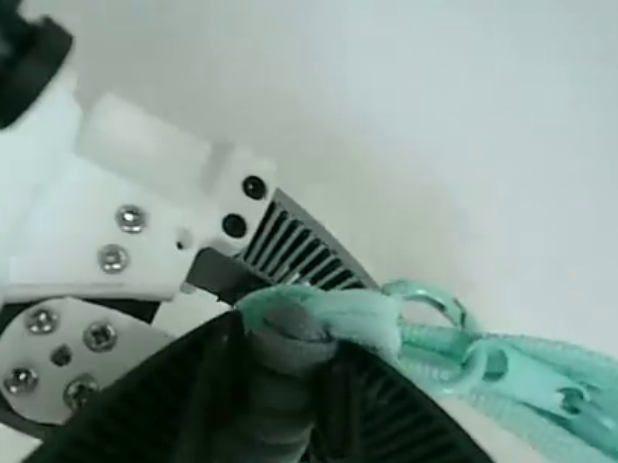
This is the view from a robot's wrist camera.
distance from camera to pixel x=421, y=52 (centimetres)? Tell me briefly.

Close to 43.3 centimetres.

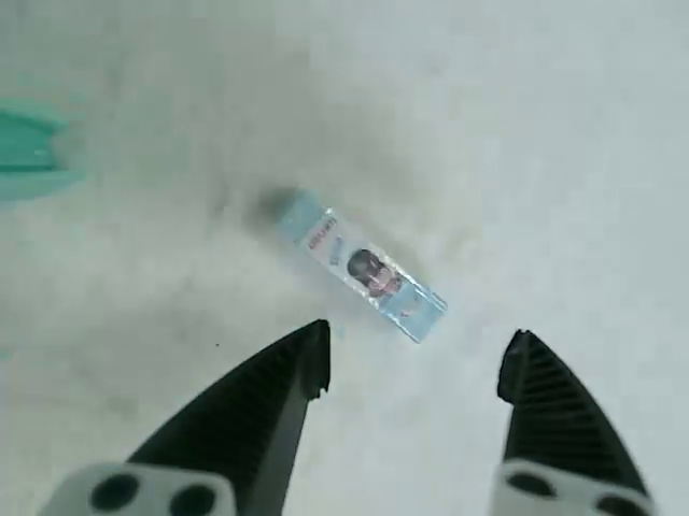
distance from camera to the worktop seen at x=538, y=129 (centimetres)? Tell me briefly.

Close to 17.2 centimetres.

